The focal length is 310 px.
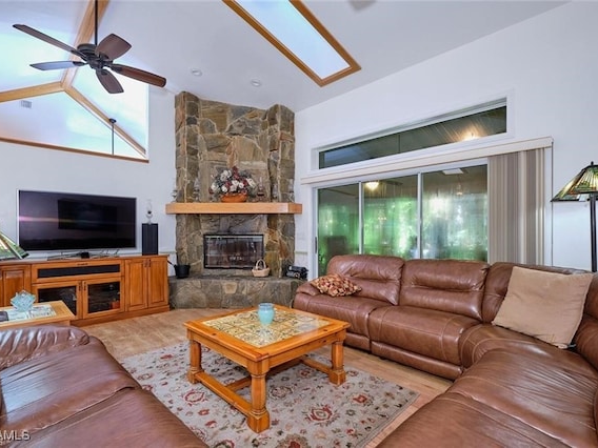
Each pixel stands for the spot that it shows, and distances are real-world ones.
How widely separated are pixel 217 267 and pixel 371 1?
161 inches

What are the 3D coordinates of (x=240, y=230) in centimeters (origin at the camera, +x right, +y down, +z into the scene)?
(-99, 11, 525)

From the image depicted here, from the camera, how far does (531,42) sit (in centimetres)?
298

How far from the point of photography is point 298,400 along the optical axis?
2139 mm

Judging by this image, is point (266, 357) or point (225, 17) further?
point (225, 17)

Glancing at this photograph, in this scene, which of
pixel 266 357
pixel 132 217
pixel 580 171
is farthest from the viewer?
pixel 132 217

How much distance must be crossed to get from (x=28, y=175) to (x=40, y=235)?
2.53 ft

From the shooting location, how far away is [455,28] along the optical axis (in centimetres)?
319

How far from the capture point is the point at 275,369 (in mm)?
2556

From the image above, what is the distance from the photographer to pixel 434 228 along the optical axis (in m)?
3.79

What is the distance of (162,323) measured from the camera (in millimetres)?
3926

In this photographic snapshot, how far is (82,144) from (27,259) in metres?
2.75

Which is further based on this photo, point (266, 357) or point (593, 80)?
point (593, 80)

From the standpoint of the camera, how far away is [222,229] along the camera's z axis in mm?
5224

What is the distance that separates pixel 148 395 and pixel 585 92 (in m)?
3.91

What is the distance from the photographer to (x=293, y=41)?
384cm

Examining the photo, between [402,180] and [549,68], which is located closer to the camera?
[549,68]

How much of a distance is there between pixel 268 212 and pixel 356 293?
2.11 metres

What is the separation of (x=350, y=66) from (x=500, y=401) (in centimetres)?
381

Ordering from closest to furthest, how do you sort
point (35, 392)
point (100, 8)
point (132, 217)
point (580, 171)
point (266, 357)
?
1. point (35, 392)
2. point (266, 357)
3. point (580, 171)
4. point (100, 8)
5. point (132, 217)

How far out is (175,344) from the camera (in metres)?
3.20

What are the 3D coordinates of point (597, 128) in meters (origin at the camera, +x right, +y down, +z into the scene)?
(2.52, -0.80, 2.67)

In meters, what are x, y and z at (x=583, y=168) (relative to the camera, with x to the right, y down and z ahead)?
(2.31, -0.45, 2.57)
